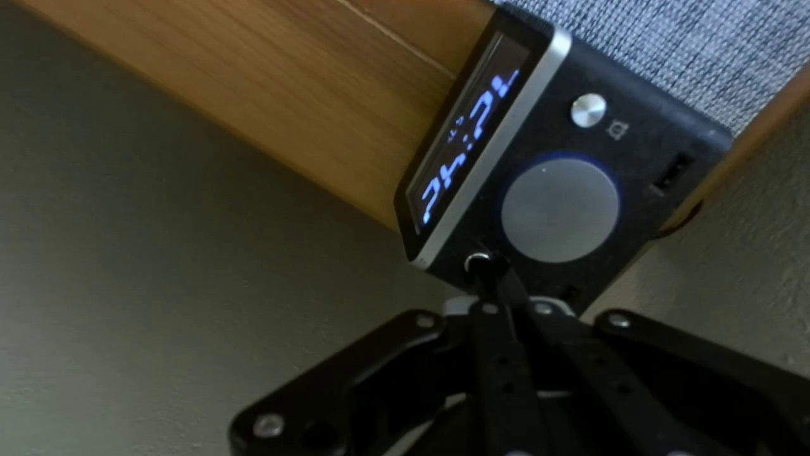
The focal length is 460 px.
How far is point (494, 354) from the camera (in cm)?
10.0
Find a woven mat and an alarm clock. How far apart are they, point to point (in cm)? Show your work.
Woven mat: pixel (664, 51), depth ≈ 19.6 cm
Alarm clock: pixel (544, 174), depth ≈ 15.5 cm
Difference in the image plane ≈ 8.4 cm
Depth difference = 19.6 − 15.5 = 4.1 cm
Distance = √(difference in the image plane² + depth difference²) = √(8.4² + 4.1²) = 9.3 cm
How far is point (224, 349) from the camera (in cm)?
41.6
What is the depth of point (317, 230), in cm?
59.7
